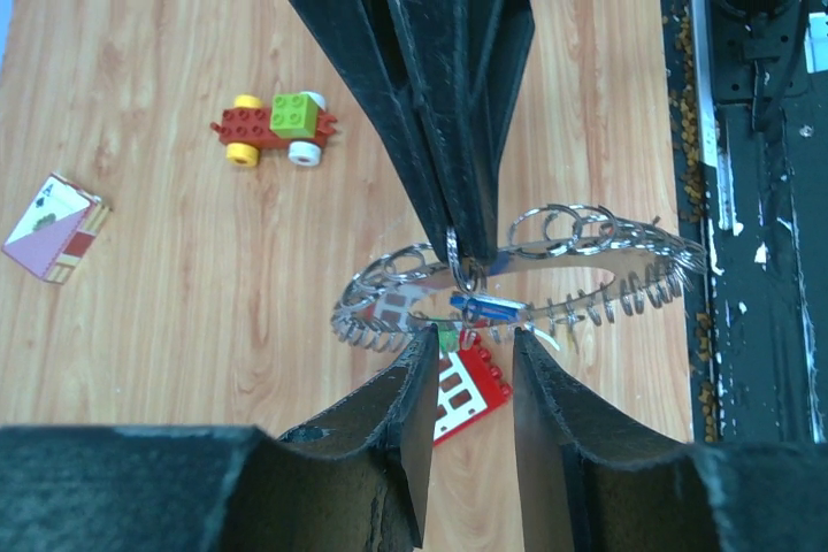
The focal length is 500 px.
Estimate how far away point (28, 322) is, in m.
0.485
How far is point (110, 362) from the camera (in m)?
0.462
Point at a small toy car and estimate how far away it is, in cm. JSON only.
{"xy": [290, 125], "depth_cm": 42.1}
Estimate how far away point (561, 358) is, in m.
0.396
